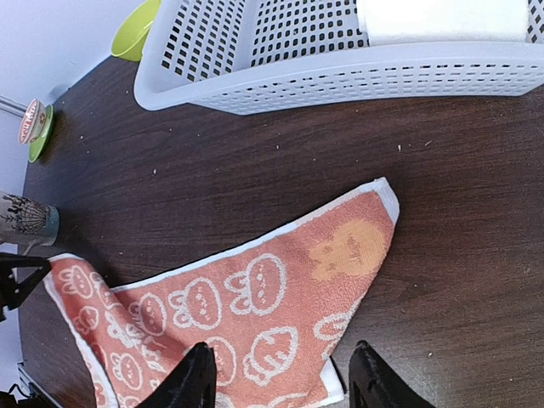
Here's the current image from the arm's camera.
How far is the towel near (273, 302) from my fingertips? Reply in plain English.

From the end effector fingertips to the towel near (273, 302) it is 12.6 centimetres.

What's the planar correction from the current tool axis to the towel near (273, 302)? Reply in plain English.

The sideways and vertical offset from the gripper's axis to the towel near (273, 302) is 0.4 centimetres left and 7.1 centimetres down.

